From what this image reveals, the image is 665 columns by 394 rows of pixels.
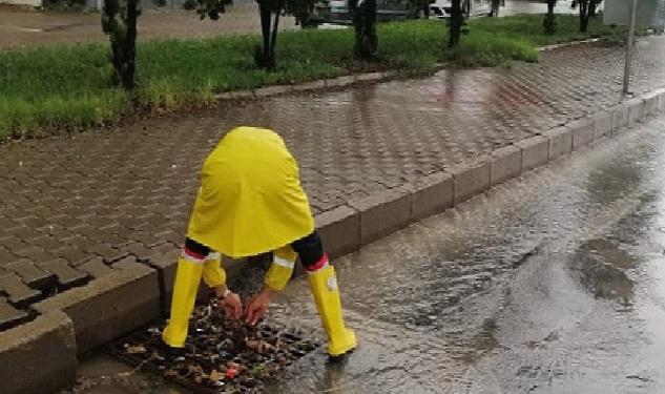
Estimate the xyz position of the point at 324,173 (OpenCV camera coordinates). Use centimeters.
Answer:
(-7, -18, 652)

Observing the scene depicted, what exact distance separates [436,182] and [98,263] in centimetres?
296

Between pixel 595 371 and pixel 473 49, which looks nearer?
pixel 595 371

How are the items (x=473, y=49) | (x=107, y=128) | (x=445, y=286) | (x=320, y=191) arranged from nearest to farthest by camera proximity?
(x=445, y=286) → (x=320, y=191) → (x=107, y=128) → (x=473, y=49)

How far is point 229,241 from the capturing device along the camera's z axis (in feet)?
11.9

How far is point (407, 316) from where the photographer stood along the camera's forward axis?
454cm

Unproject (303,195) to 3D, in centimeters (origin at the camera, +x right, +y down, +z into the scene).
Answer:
(-14, 0, 380)

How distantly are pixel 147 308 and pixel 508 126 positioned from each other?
5.41m

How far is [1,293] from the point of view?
3922 millimetres

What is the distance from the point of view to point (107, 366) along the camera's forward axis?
3.85 metres

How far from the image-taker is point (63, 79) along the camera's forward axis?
31.2 ft

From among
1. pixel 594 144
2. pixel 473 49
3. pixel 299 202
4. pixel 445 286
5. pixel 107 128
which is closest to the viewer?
pixel 299 202

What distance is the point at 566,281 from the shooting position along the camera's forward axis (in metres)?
5.09

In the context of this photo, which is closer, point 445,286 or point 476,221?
point 445,286

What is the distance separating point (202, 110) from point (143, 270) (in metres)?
4.66

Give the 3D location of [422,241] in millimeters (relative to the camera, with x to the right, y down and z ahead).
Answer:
(645, 315, 5812)

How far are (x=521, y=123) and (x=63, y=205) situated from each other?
5251 millimetres

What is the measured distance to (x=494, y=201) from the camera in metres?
6.84

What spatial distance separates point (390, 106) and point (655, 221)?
13.1ft

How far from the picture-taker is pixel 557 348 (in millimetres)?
4176

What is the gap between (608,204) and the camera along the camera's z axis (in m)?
6.76

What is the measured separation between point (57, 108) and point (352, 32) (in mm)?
9032

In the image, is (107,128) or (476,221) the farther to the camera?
(107,128)
